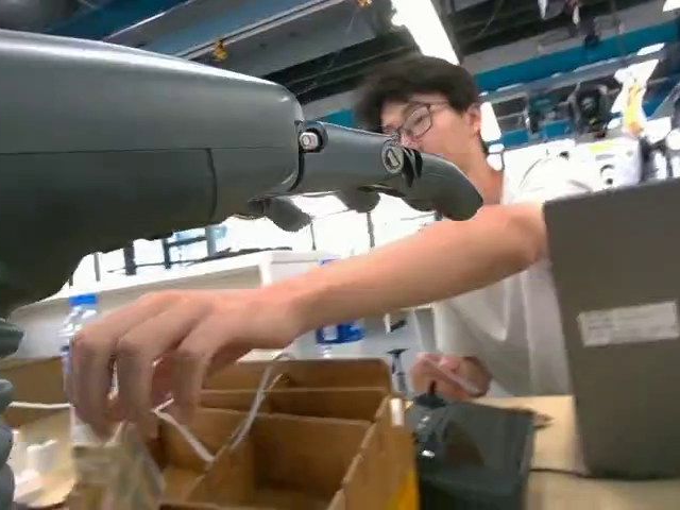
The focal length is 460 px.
[request] If I drew a straight line from the spot at pixel (631, 355) to the spot at pixel (224, 35), how long would it be? Give it in inches.
[reply] 116.9
[request] How far does the camera sit from the spot at pixel (352, 404)? Give it in inches.
[reply] 12.9
[request] What's the depth to the spot at pixel (224, 35)? Give it in inches.
[reply] 109.7
